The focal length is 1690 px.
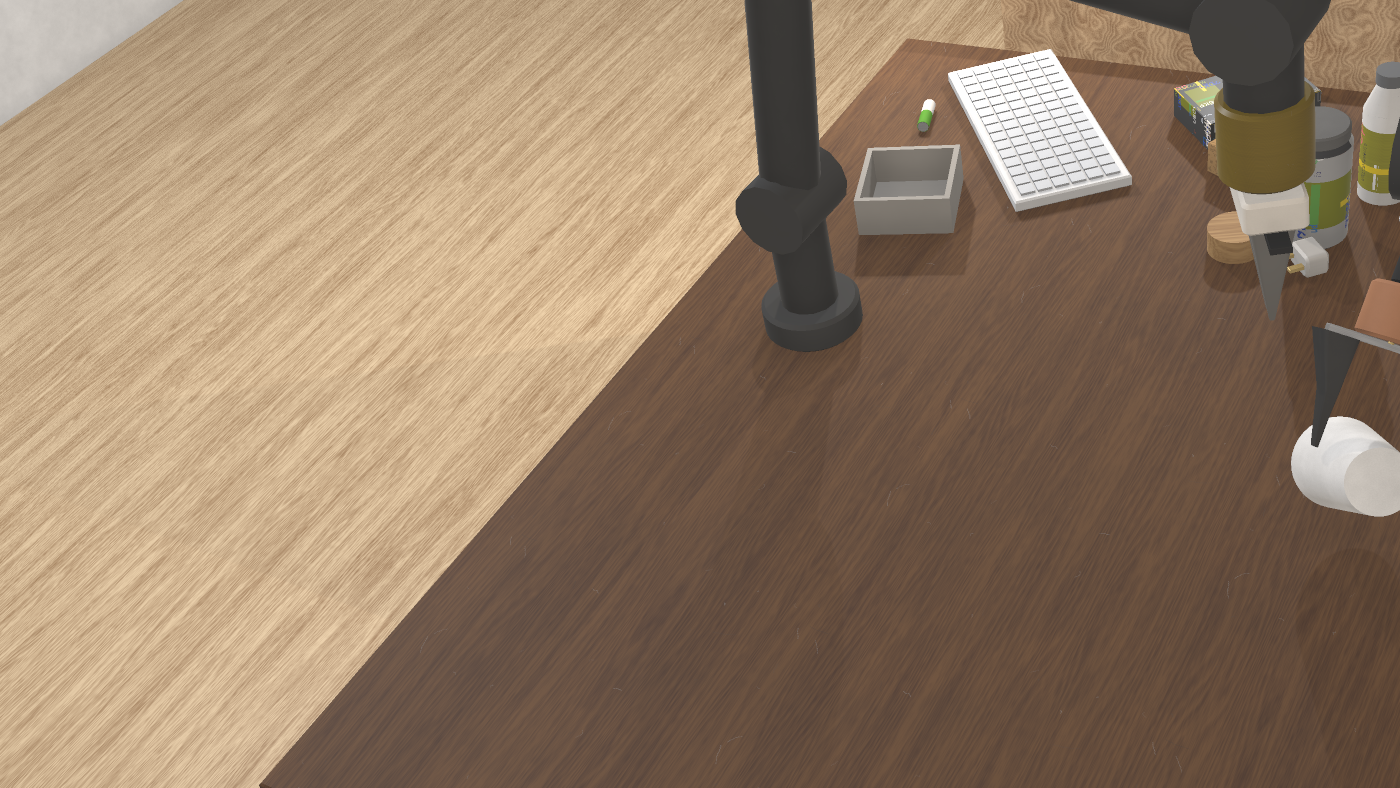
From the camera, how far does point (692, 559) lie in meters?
1.540

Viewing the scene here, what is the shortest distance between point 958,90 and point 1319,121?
501 millimetres

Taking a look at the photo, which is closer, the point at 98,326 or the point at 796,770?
the point at 796,770

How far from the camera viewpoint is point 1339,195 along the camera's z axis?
5.450ft

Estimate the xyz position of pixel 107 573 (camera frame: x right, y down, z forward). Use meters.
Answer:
(-0.930, 0.282, 2.657)

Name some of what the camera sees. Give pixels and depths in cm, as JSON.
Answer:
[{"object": "cup", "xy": [1348, 469], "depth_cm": 131.6}, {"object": "charger", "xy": [1308, 257], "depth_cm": 166.2}]

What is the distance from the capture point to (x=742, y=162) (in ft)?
10.564

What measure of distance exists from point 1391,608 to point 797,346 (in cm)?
62.9

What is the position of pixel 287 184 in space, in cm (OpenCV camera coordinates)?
(-84.8, -43.1, 348.1)

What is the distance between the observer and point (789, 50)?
1.520 metres

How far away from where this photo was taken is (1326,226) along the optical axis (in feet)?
5.513

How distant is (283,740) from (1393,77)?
161.9 centimetres

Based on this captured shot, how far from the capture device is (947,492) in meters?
1.544

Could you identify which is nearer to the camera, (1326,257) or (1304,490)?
(1304,490)

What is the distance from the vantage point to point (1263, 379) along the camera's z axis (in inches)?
62.18

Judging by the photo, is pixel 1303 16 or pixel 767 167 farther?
pixel 767 167

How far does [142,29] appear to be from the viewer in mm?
4201

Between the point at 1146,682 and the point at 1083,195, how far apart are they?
2.224 feet
